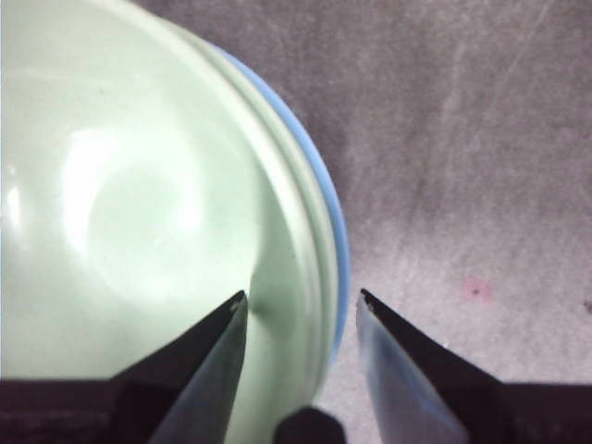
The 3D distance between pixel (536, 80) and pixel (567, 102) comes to 1.2 centimeters.
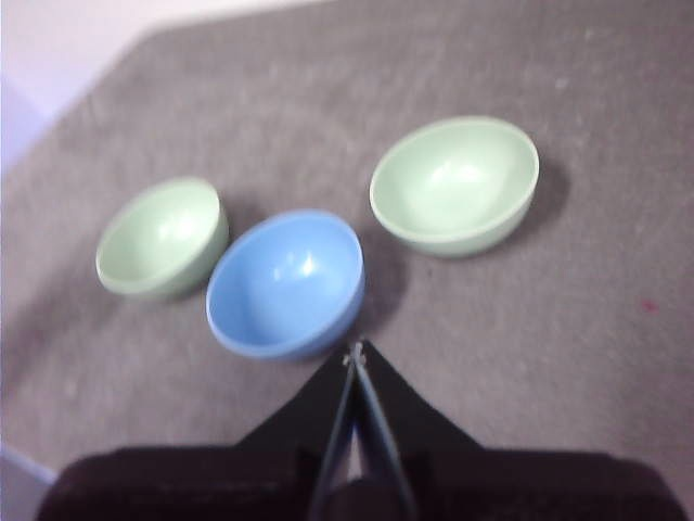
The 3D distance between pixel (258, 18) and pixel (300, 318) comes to 63.3 centimeters.
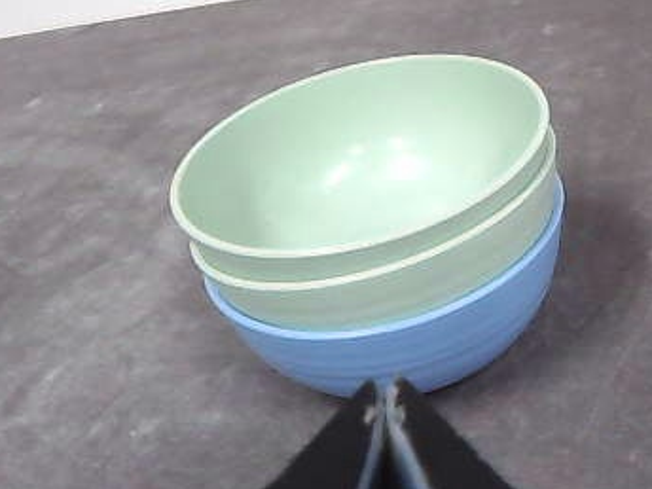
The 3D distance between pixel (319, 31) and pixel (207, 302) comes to 35.5 centimeters.
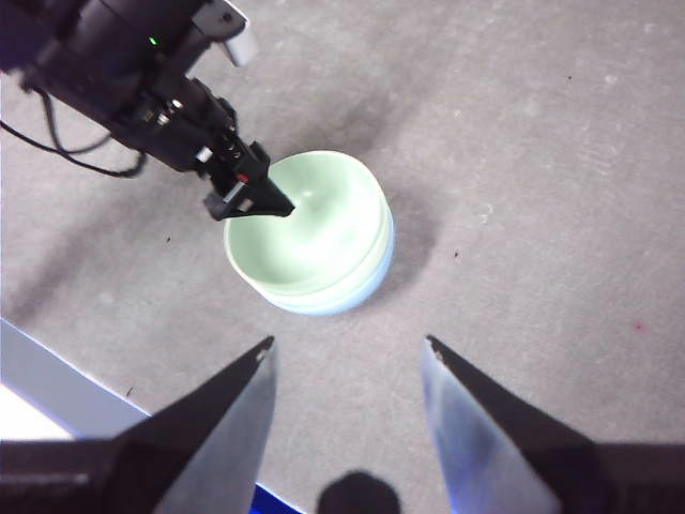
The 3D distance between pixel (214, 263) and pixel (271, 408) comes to 39.4 centimeters.
